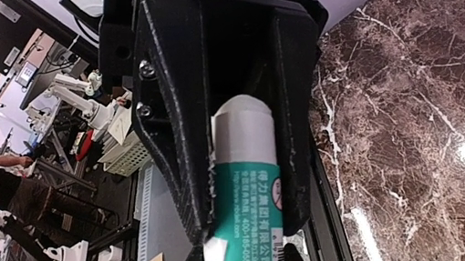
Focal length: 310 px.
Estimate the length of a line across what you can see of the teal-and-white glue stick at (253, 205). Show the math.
True span ≈ 1.8 cm
Opposite edges: (214, 205), (281, 205)
Span in pixels = 281 - 214 = 67 px
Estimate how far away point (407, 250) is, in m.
0.299
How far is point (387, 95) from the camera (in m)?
0.438
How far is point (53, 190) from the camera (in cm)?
222.5
